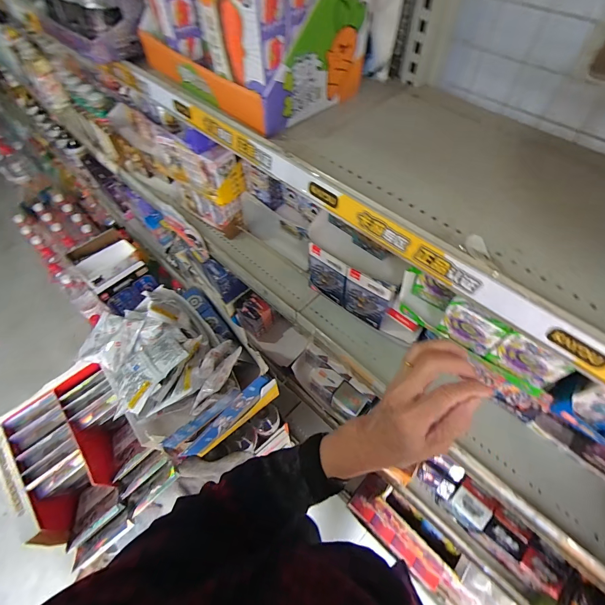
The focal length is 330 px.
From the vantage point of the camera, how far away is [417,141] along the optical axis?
16.83 inches

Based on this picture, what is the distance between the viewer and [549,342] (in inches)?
11.47

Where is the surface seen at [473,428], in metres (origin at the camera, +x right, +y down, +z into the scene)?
(0.304, 0.223, 0.590)

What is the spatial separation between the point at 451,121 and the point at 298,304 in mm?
445

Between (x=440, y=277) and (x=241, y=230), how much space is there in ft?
2.02

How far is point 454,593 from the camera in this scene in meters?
0.99

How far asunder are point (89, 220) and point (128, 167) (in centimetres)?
76.0

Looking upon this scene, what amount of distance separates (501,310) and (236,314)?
0.80 metres

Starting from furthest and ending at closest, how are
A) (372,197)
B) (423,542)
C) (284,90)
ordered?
1. (423,542)
2. (284,90)
3. (372,197)

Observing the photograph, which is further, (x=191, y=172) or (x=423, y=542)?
(x=423, y=542)

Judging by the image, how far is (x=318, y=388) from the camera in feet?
2.83

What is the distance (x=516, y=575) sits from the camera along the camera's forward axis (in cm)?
65.8

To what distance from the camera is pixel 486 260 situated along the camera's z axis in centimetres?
30.9

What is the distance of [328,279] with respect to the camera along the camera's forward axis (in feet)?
2.32

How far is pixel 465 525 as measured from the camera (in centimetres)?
70.1

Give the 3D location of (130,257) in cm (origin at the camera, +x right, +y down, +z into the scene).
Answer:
(-56.4, -14.8, 109.1)

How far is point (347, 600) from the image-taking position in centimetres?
25.5

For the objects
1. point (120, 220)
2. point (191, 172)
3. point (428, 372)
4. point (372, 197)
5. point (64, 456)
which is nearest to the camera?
point (428, 372)

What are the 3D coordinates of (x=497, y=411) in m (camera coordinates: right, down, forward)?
(0.346, 0.192, 0.587)

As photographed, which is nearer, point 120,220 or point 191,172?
point 191,172

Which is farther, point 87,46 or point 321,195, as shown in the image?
point 87,46

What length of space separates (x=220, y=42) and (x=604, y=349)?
50.3cm

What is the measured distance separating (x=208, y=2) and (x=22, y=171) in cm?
257.3
